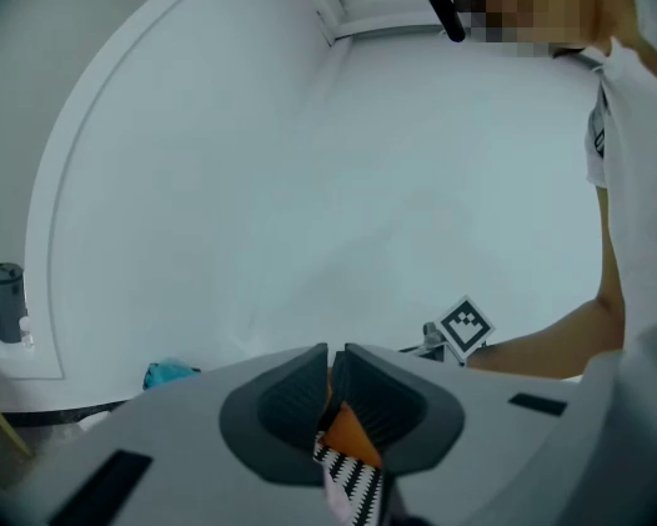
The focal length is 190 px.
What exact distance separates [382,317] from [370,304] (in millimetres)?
79

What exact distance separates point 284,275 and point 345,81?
1269 mm

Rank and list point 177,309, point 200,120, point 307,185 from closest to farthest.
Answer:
point 200,120
point 177,309
point 307,185

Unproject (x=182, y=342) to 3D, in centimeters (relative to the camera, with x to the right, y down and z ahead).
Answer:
(-73.1, 41.3, 78.8)

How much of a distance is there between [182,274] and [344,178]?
879 millimetres

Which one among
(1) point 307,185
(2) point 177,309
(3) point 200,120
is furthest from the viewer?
(1) point 307,185

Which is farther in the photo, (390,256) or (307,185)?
(307,185)

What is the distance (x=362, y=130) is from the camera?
0.840m

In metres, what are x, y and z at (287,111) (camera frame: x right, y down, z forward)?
(-0.243, -0.879, 0.896)

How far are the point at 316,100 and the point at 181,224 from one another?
1.050 meters

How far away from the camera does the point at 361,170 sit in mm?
836

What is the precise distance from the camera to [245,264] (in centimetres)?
102.4

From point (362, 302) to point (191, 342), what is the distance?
2.950ft

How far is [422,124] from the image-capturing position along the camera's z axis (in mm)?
714

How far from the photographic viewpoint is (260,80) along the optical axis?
67.7 centimetres

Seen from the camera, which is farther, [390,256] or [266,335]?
[266,335]

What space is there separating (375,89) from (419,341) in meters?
1.336

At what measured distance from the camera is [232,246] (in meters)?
0.919

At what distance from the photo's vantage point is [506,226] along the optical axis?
0.571 m

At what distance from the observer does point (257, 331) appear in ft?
3.436

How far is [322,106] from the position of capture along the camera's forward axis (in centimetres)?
93.7

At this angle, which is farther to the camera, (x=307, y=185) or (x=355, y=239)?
(x=307, y=185)

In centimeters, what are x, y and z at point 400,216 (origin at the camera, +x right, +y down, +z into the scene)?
(30.8, -19.6, 76.0)
